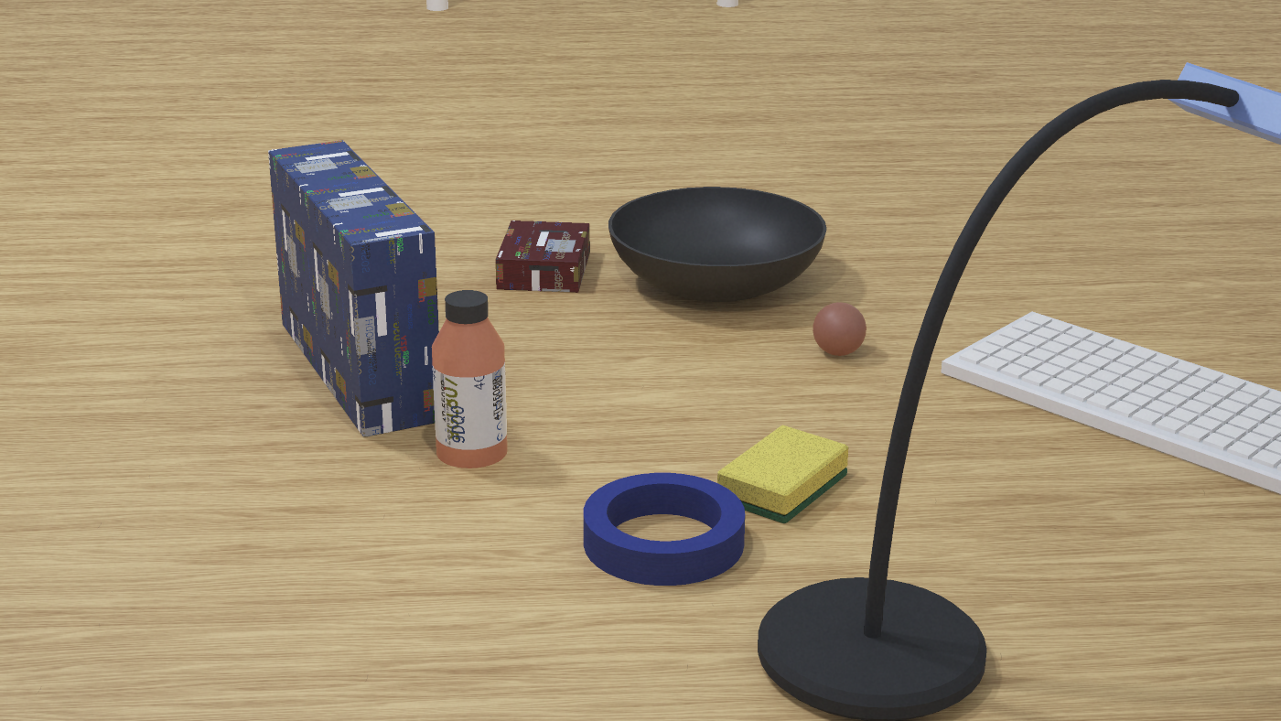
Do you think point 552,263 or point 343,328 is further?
point 552,263

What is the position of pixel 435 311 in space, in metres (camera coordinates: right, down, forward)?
(-0.149, -0.036, 1.395)

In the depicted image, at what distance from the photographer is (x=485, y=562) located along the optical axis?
1.255 meters

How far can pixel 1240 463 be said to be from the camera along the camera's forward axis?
135.4 centimetres

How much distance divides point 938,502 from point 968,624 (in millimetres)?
181

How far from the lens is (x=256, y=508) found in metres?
1.317

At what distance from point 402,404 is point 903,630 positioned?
1.457 feet

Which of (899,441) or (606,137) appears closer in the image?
(899,441)

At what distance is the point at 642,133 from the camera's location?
2.045 metres

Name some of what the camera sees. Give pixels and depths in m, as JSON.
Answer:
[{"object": "box", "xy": [356, 285], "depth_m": 1.360}, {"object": "ball", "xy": [839, 328], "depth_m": 1.518}]

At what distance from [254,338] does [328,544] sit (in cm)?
34.5

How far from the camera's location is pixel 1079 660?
45.52 inches

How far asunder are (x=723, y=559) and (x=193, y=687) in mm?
342

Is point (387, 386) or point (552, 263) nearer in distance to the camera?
point (387, 386)

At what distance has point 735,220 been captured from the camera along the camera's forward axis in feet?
5.697

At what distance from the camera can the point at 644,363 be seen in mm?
1528

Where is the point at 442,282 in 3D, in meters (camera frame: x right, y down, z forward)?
(-0.173, -0.068, 1.676)

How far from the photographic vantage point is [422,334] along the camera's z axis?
139.8cm
